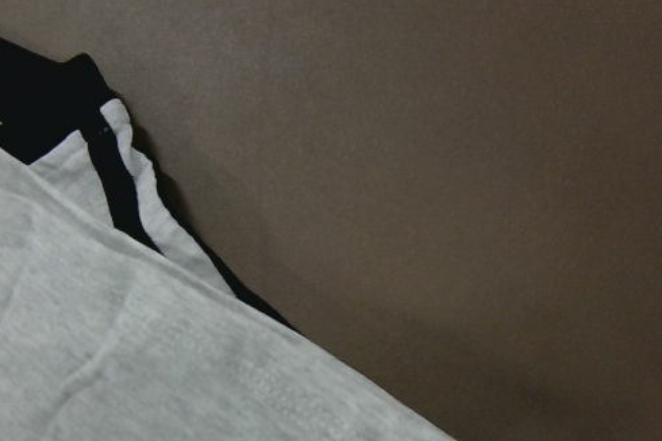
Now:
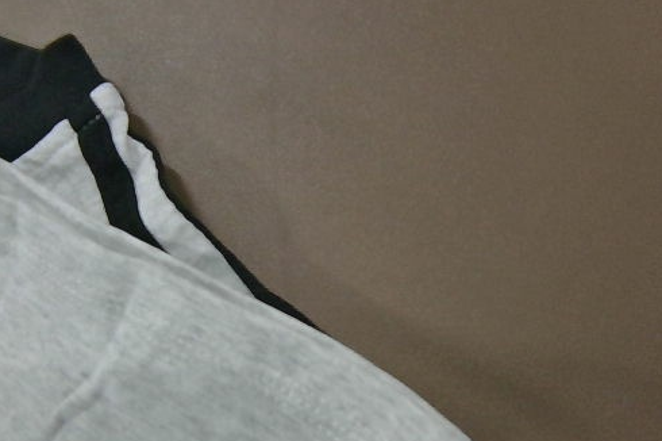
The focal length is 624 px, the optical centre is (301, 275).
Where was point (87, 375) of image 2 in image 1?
[90, 356]
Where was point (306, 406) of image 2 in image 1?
[274, 395]
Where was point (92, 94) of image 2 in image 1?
[102, 108]
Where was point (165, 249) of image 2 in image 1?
[160, 251]
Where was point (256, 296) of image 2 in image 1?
[237, 296]
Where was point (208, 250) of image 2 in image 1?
[197, 254]
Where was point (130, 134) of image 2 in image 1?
[133, 146]
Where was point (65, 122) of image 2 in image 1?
[77, 132]
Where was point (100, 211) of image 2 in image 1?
[106, 213]
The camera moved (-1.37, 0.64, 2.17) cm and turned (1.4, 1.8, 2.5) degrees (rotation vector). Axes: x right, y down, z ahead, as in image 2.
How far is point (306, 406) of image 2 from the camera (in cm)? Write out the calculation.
Same point in image 1: (274, 395)
Lens distortion: small
Without the rotation = (274, 395) rotated by (-1.4, -1.8, -2.5) degrees = (260, 413)
Disparity in x = 260 - 306 = -46 px
Pixels from centre = 260 - 301 = -41 px
Depth = (focal length * move right - pixels from centre * move ahead) / disparity = (624 * (-1.37) - (-41) * 2.17) / (-46) = (-854.88 - (-88.97)) / (-46) = -765.91 / (-46) = 16.7 cm
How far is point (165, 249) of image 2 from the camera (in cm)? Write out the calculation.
Same point in image 1: (160, 251)
Lens distortion: small
Without the rotation = (160, 251) rotated by (-1.4, -1.8, -2.5) degrees = (139, 273)
Disparity in x = 139 - 165 = -26 px
Pixels from centre = 139 - 301 = -162 px
Depth = (focal length * move right - pixels from centre * move ahead) / disparity = (624 * (-1.37) - (-162) * 2.17) / (-26) = (-854.88 - (-351.54)) / (-26) = -503.34 / (-26) = 19.4 cm
